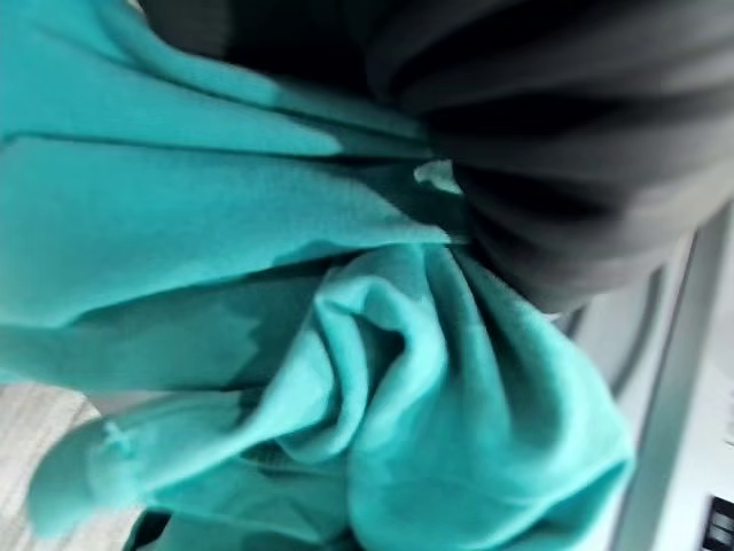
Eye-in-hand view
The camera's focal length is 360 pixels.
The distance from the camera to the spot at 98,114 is 0.077 m.
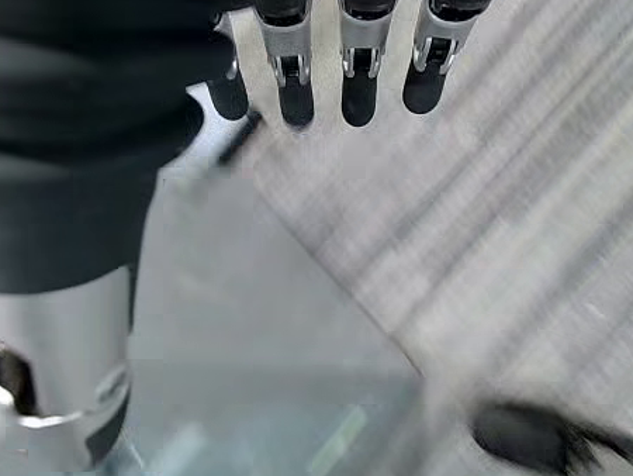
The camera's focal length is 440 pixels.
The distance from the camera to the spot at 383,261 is 0.642 m.
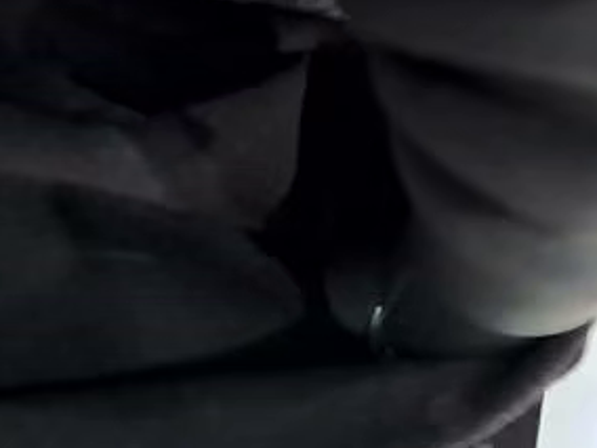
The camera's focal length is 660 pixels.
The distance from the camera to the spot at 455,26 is 0.061 m.
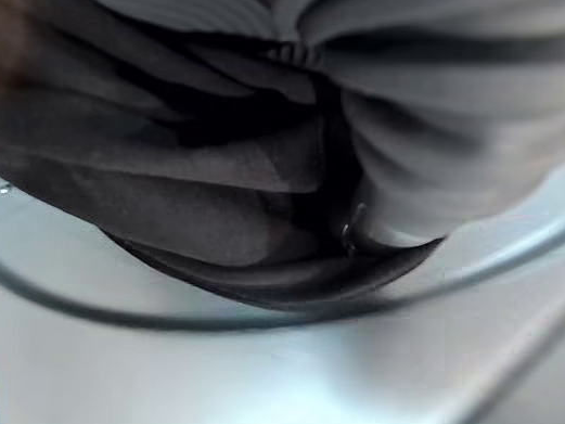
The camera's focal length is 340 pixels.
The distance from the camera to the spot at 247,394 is 0.116 m.
